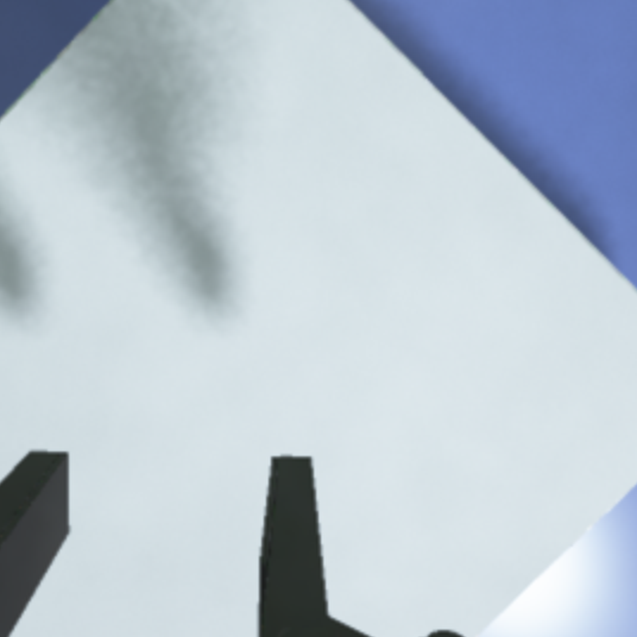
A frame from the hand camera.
range to the spot at pixel 129,445 ... 20.8 centimetres.
straight-line distance the box at 226,326 to the spot at pixel 129,445 ... 3.5 centimetres.
the box at 226,326 distance from viewpoint ... 20.2 centimetres.
camera-to-spot at pixel 253,108 distance ... 19.2 centimetres.
